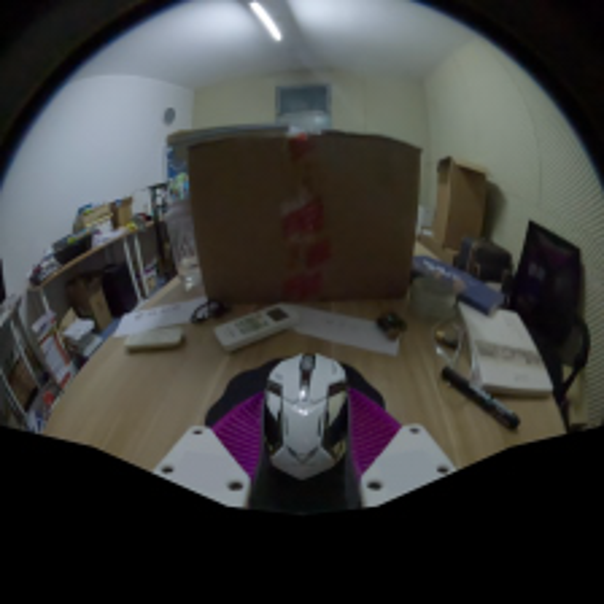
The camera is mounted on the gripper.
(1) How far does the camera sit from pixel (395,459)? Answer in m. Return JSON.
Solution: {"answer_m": 0.072}
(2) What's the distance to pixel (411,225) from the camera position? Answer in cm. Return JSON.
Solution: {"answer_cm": 38.1}
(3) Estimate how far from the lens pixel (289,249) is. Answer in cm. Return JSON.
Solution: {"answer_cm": 40.2}
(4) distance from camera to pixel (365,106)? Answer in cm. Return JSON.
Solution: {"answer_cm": 254.8}
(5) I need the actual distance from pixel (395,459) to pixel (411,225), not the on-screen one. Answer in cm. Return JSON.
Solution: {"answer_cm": 40.3}
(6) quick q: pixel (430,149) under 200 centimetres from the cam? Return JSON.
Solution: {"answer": false}
